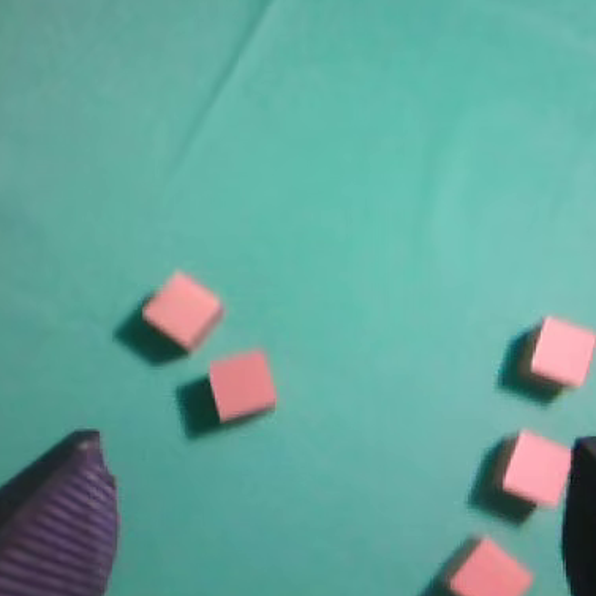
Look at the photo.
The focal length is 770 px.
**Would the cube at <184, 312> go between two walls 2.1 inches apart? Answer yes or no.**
Yes.

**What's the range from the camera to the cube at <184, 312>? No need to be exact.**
16 inches.

